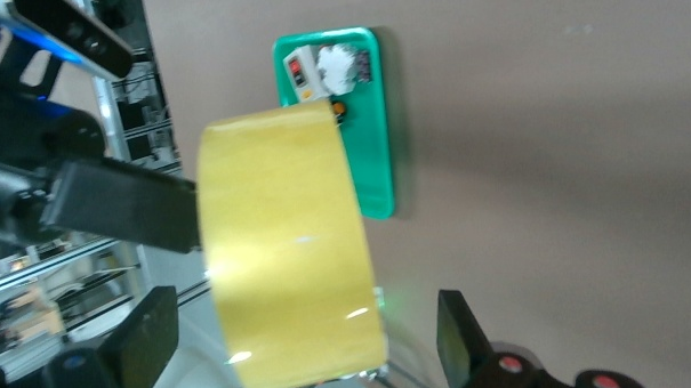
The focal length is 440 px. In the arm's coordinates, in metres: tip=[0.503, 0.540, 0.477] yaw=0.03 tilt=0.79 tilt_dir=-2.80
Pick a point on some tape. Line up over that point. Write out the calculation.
Tape: pixel (287, 250)
Where the gripper would land: (311, 299)
Gap right in the image ≈ 0.010 m (measured parallel to the ground, though from here the point appears left of the landing spot)
Gap up in the image ≈ 0.034 m
Image right, in the arm's axes = (cos(yaw), sin(yaw)) = (cos(0.03), sin(0.03)) = (1.000, 0.030)
Image up, in the arm's axes = (-sin(yaw), cos(yaw)) = (-0.030, 1.000)
Move = gap right × image right + gap up × image up = 0.010 × (1.000, 0.030) + 0.034 × (-0.030, 1.000) = (0.009, 0.034) m
New position = tip + move = (0.503, 0.540) + (0.009, 0.034) = (0.512, 0.574) m
Distance to move = √(0.009² + 0.034²) = 0.035 m
Lined up already (within 0.02 m)? 0.035 ≥ 0.02, so no
